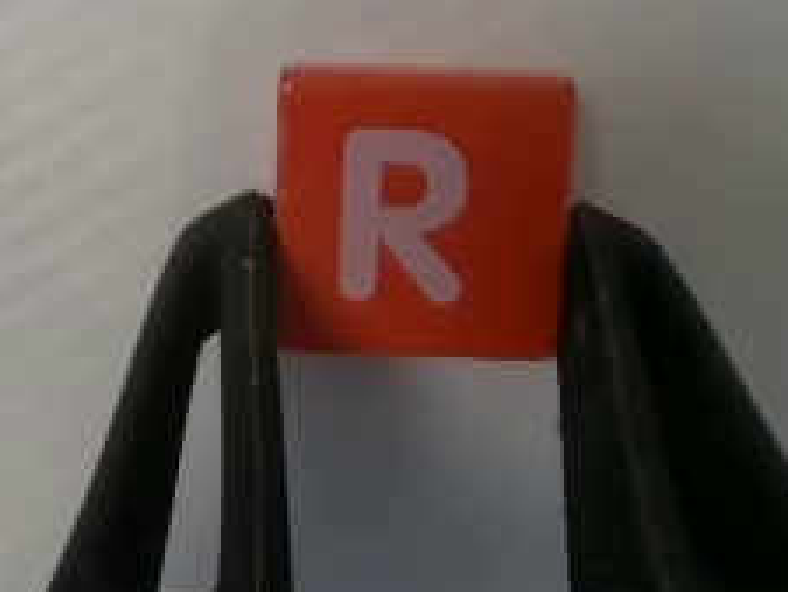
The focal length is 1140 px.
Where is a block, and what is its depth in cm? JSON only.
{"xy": [422, 148], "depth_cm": 11.4}
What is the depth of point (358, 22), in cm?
12.4
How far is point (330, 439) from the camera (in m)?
0.136
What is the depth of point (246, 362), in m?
0.100
